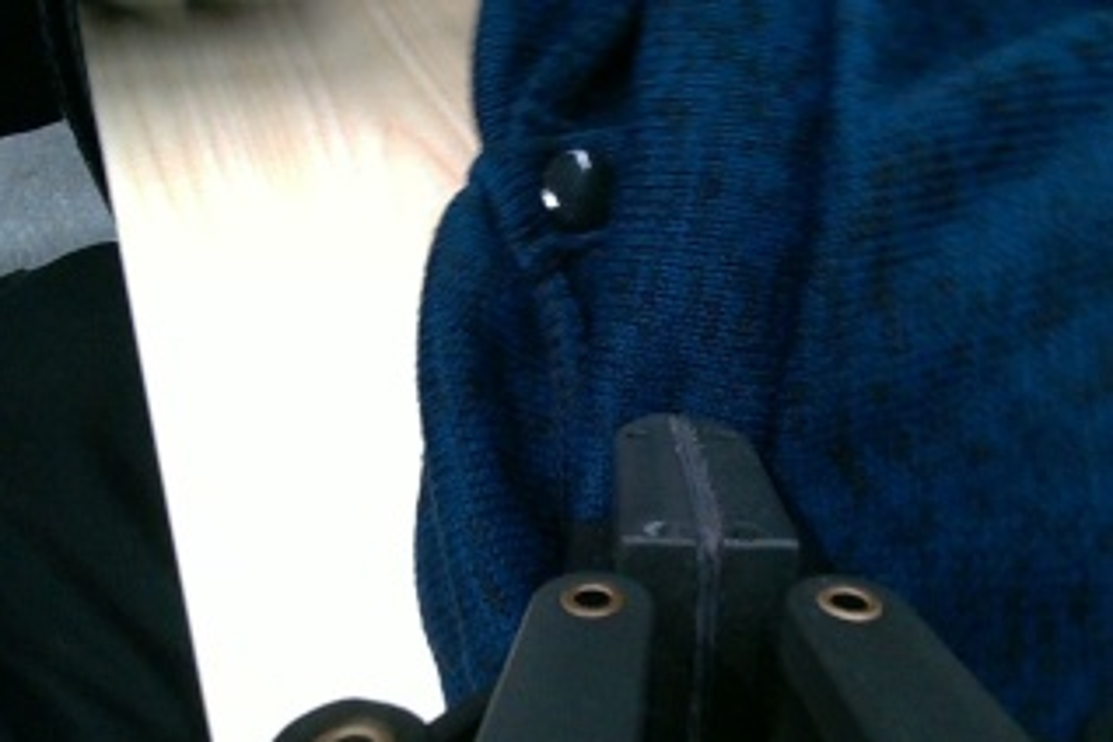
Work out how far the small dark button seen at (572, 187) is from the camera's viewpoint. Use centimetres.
Approximately 14.5 cm
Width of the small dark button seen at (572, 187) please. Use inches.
Approximately 0.5 in
